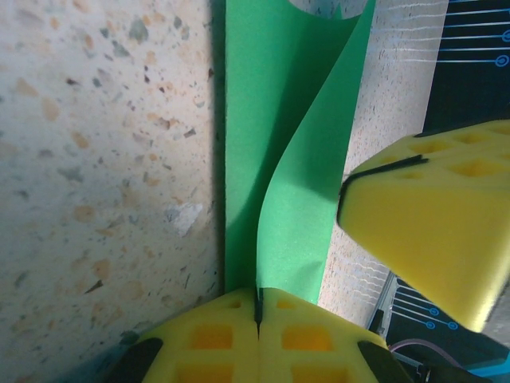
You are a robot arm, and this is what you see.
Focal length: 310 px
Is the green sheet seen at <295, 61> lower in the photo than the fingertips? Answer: no
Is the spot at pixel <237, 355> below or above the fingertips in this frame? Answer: below
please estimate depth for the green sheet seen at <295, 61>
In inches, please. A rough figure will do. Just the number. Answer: 3
